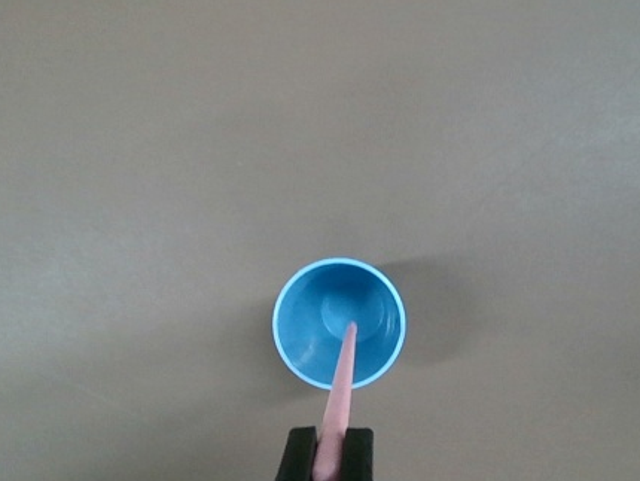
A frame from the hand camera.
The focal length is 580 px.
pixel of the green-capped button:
not in the image
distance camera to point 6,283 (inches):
19.0
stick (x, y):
343,376
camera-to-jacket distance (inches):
no jacket visible
